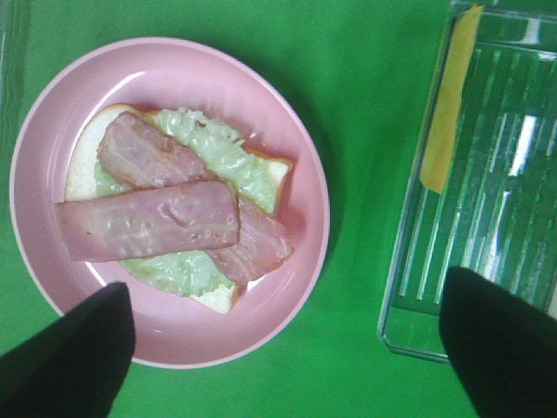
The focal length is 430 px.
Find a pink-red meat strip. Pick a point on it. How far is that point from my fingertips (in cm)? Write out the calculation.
Where the fingertips would meet: pixel (296, 339), depth ≈ 11.6 cm
Pink-red meat strip: pixel (192, 215), depth ≈ 26.6 cm
Ahead = object depth - fingertip depth = 26.6 - 11.6 = 15.0 cm
Right of the fingertips ≈ -5.7 cm
Down from the fingertips ≈ -2.5 cm
Distance = sqrt(ahead^2 + right^2 + down^2) = sqrt(15.0^2 + (-5.7)^2 + (-2.5)^2) = 16.2 cm
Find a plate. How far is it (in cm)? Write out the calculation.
Position in the image: (150, 73)
Opposite edges: (29, 112), (312, 289)
Span in the image = sqrt((312 - 29)^2 + (289 - 112)^2) = 334 px
Physical span ≈ 20.7 cm
Depth = focal length * physical span / span in the image = 430 * 20.7 / 334 = 26.6 cm
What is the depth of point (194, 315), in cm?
30.5
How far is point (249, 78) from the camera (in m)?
0.261
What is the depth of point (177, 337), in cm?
30.2
